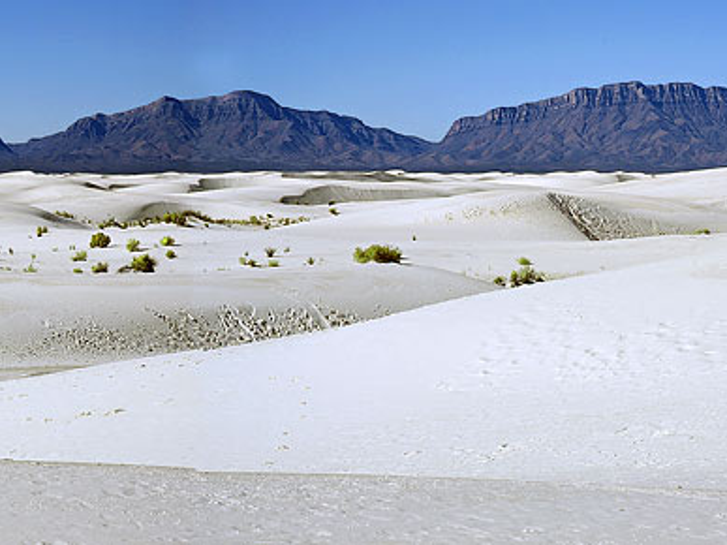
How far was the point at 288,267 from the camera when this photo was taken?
25.0 metres

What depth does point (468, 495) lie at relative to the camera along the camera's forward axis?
6.88m

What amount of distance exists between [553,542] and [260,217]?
4745 cm

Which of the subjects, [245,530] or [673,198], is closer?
[245,530]

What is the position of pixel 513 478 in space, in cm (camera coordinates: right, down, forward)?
(101, 139, 806)

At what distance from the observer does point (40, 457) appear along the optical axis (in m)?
9.76

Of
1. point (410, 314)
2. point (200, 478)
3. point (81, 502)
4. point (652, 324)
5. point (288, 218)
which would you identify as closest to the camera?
point (81, 502)

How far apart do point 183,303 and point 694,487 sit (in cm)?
1351

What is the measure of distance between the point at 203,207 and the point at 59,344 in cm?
3955

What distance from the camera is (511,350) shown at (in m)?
12.0

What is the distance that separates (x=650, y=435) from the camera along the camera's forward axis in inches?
358

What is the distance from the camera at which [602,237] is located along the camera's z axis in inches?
1557

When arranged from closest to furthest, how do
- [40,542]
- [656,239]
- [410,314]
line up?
[40,542]
[410,314]
[656,239]

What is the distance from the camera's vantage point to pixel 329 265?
25.1m

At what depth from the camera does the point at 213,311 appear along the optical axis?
1976cm

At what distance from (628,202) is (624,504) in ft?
131

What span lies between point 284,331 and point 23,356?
14.7ft

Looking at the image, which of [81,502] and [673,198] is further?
[673,198]

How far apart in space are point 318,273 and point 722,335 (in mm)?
12469

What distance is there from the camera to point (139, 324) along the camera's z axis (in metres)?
18.8

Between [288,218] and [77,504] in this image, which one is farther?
[288,218]

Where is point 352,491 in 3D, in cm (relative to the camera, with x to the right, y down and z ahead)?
(-7, 130, 702)

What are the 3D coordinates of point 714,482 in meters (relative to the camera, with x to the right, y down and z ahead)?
(2.23, 1.33, 7.64)
